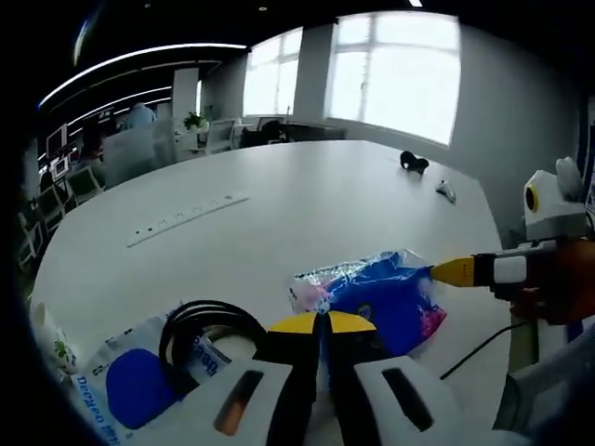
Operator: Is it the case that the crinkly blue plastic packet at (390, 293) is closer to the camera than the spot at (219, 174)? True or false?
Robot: true
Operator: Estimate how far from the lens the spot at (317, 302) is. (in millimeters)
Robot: 131 millimeters, roughly.
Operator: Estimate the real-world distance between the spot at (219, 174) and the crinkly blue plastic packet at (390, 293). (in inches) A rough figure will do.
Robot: Best guess: 24 inches.
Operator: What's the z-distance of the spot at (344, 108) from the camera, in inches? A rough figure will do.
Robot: 91 inches, roughly.
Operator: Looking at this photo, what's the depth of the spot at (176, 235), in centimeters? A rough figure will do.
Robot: About 29 centimeters.
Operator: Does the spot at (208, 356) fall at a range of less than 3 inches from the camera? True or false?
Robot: false
